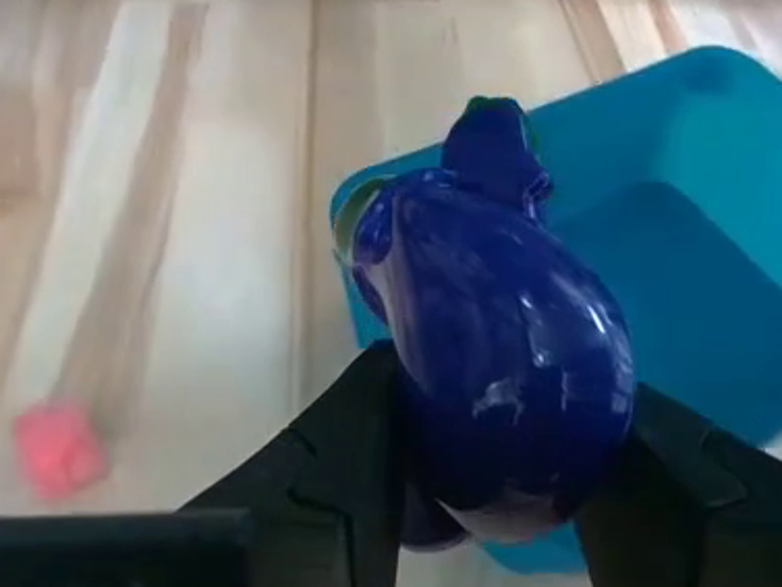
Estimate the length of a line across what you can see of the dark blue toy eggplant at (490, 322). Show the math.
Real size ≈ 2.7 cm
Opposite edges: (395, 343), (610, 296)
Size in the image = √((610 − 395)² + (343 − 296)²) = 220 px
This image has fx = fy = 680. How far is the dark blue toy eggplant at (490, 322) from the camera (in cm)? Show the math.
Distance from the camera = focal length × real size ÷ size in the image = 680 × 2.7 ÷ 220 = 8.3 cm
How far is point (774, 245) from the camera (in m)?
0.28
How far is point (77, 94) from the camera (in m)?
0.30
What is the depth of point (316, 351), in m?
0.24
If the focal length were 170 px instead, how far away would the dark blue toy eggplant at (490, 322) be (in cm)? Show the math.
Distance from the camera = focal length × real size ÷ size in the image = 170 × 2.7 ÷ 220 = 2.1 cm
